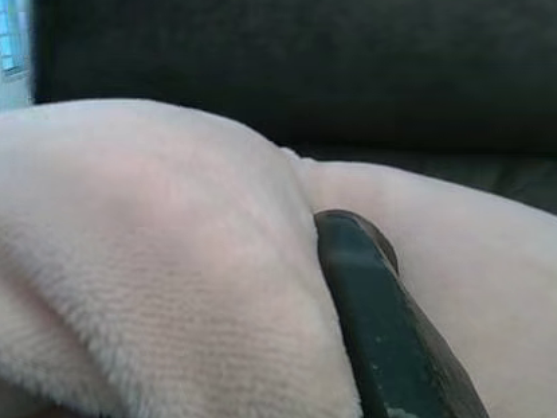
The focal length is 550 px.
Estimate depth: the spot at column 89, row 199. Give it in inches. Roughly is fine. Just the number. 2
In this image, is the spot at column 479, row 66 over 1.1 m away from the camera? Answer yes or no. no
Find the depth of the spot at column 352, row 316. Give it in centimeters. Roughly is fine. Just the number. 6
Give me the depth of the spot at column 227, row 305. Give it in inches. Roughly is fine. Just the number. 2
